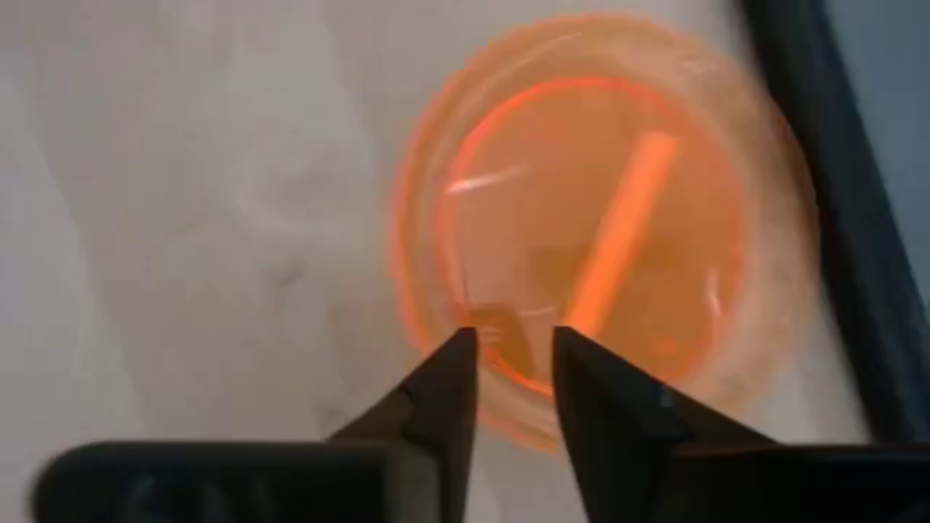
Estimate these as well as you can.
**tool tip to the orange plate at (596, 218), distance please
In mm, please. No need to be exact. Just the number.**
72

